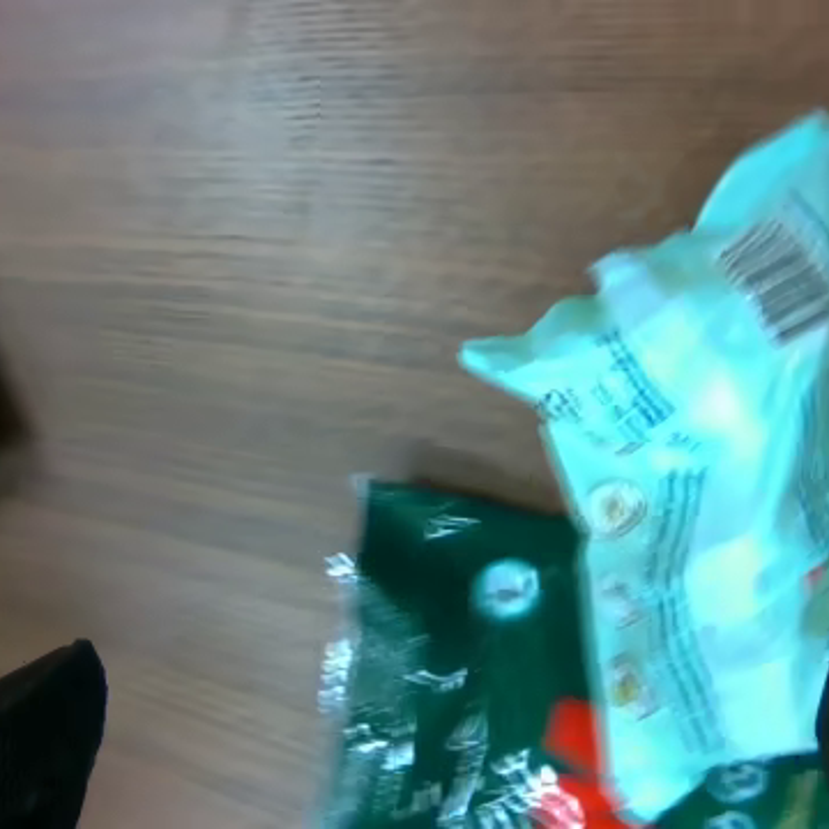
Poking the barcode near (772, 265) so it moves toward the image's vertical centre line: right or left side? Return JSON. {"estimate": "right"}
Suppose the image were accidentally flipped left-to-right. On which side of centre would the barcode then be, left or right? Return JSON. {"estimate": "left"}
